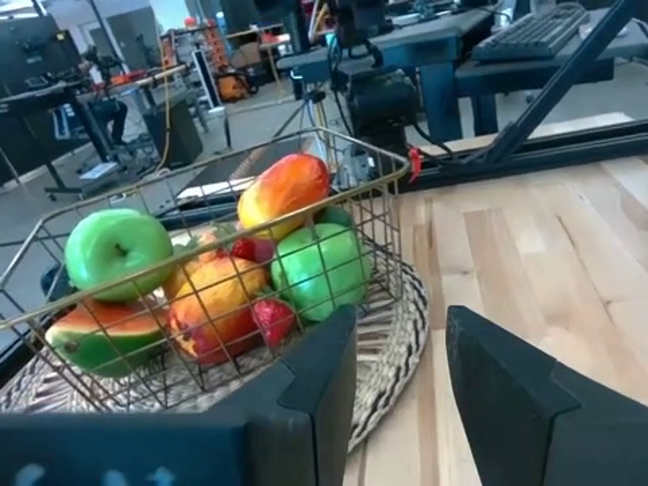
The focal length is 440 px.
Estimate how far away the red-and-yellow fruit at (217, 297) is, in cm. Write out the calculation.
True size: about 8.5 cm
Opposite edges: (208, 363), (223, 257)
Size in the image = sqrt((223 - 208)^2 + (363 - 257)^2) = 107 px
Distance from the camera = focal length * true size / size in the image = 440 * 8.5 / 107 = 35.0 cm
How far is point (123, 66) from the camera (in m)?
4.206
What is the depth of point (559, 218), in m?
0.459
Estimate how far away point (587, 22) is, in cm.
95.9
